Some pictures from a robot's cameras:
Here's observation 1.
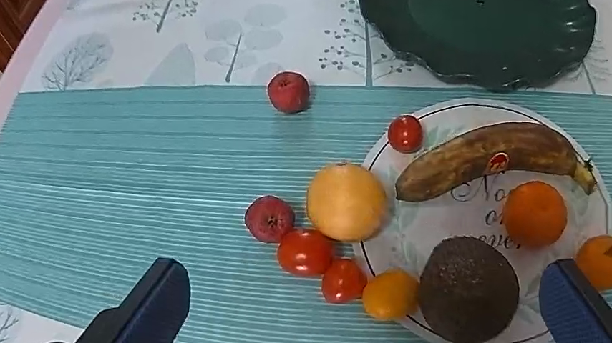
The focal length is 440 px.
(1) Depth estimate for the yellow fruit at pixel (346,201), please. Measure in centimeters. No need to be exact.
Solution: about 27 cm
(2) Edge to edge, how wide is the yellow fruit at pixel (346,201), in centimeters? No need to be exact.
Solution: about 5 cm
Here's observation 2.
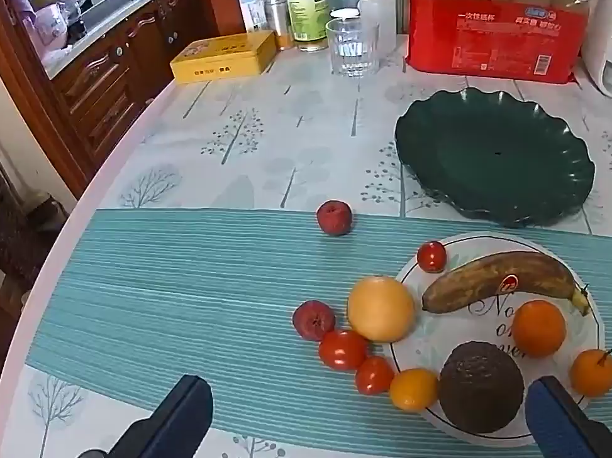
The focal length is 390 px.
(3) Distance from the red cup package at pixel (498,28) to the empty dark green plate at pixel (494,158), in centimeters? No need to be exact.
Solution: about 23 cm
